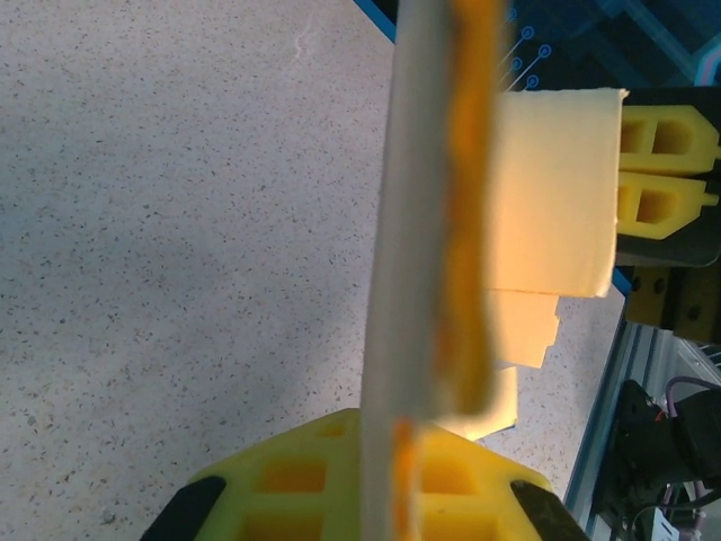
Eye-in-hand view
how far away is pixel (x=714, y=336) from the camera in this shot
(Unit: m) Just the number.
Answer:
0.154
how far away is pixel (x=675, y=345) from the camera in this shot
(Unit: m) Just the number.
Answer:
0.674
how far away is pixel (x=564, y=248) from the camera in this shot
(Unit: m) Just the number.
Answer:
0.104
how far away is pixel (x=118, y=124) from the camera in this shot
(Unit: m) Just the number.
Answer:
0.376
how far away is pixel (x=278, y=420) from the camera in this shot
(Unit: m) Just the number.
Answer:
0.324
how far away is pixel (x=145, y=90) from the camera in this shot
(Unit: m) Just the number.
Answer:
0.407
